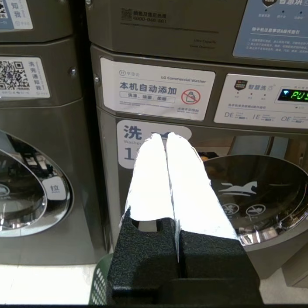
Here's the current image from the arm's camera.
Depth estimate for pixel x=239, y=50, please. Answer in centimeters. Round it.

~43 cm

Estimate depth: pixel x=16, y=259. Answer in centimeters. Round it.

~113 cm

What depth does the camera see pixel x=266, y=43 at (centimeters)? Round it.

~42 cm

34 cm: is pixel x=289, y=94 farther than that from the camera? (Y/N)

Y

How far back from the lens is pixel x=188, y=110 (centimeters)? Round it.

~52 cm

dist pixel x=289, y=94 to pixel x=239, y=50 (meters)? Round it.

~0.13 m

